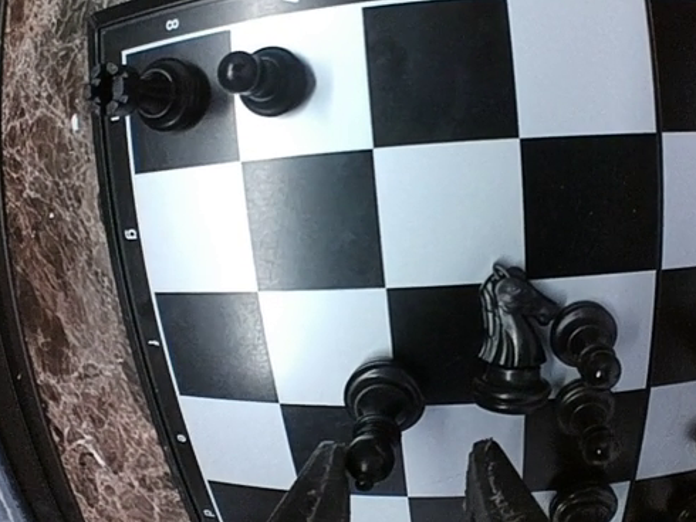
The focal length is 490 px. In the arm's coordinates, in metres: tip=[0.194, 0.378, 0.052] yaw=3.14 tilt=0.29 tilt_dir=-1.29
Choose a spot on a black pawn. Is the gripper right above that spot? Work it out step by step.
Black pawn: at (584, 329)
Spot straight below the gripper: (413, 426)
Gap right in the picture: about 0.037 m
Gap up in the picture: about 0.026 m
Picture right, in the arm's axes = (cos(yaw), sin(yaw)) = (cos(3.14), sin(3.14)) = (-1.000, 0.002)
Picture up, in the arm's axes = (-sin(yaw), cos(yaw)) = (-0.002, -1.000)
Move = gap right * picture right + gap up * picture up = 0.037 * (-1.000, 0.002) + 0.026 * (-0.002, -1.000) = (-0.037, -0.026) m
New position = tip + move = (0.194, 0.378) + (-0.037, -0.026) = (0.157, 0.352) m
Length of the move = sqrt((-0.037)^2 + (-0.026)^2) = 0.045 m
Lined up (within 0.02 m)? 0.045 >= 0.02, so no
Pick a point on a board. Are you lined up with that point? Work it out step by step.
Board: at (628, 119)
Spot straight below the gripper: (413, 426)
Gap right in the picture: about 0.047 m
Gap up in the picture: about 0.071 m
Picture right, in the arm's axes = (cos(yaw), sin(yaw)) = (cos(3.14), sin(3.14)) = (-1.000, 0.002)
Picture up, in the arm's axes = (-sin(yaw), cos(yaw)) = (-0.002, -1.000)
Move = gap right * picture right + gap up * picture up = 0.047 * (-1.000, 0.002) + 0.071 * (-0.002, -1.000) = (-0.047, -0.071) m
New position = tip + move = (0.194, 0.378) + (-0.047, -0.071) = (0.147, 0.307) m
Length of the move = sqrt((-0.047)^2 + (-0.071)^2) = 0.085 m
Lined up (within 0.02 m)? 0.085 >= 0.02, so no
